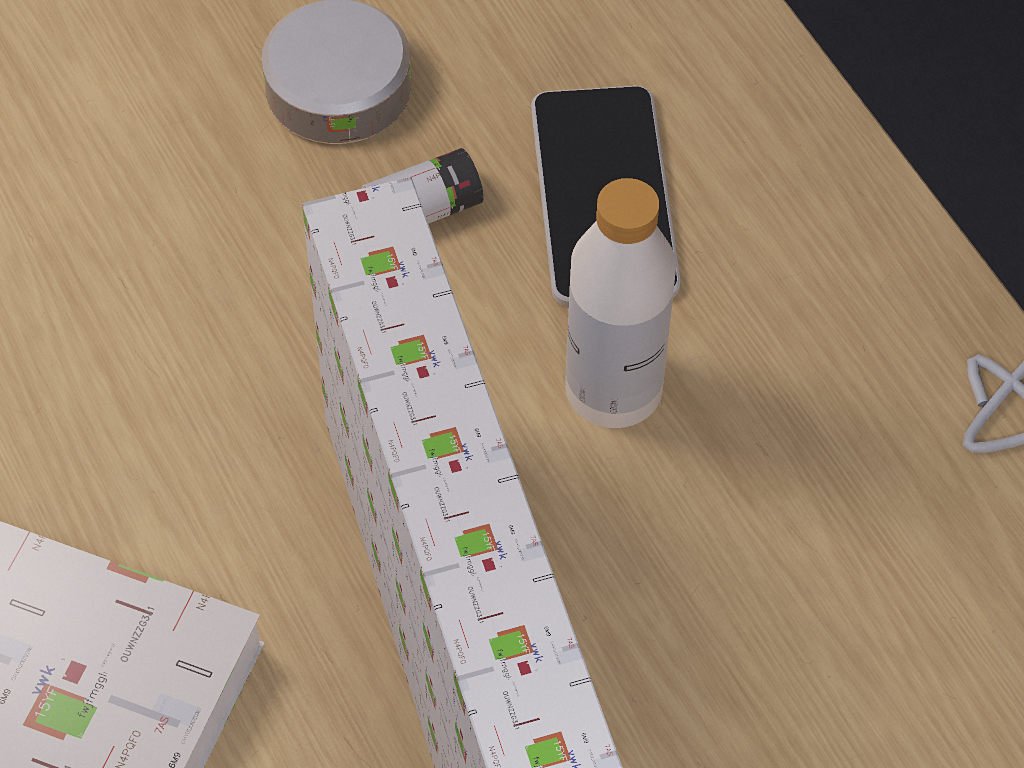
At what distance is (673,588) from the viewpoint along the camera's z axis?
50.83 inches

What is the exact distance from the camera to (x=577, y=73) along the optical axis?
1.469m

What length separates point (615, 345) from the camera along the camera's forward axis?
127.2 cm

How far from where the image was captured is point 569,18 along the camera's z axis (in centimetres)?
149.1

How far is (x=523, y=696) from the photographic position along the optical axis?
40.91 inches

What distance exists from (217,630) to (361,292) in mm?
205

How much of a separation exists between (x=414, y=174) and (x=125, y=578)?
11.33 inches

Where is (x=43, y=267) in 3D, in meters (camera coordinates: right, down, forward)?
(-0.260, -0.065, 1.394)

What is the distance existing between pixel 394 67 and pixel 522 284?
0.488ft

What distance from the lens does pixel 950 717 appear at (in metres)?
1.254

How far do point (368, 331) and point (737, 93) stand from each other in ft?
1.343

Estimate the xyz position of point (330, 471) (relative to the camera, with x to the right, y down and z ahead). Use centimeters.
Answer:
(-9.6, 4.6, 132.6)

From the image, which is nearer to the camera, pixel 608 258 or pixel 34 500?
pixel 608 258

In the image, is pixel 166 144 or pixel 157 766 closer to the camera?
pixel 157 766

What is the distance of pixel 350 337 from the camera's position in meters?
1.132

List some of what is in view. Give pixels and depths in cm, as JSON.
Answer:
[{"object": "bottle", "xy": [620, 309], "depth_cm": 124.4}]

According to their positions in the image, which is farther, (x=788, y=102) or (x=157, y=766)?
(x=788, y=102)

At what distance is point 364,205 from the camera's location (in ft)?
3.841
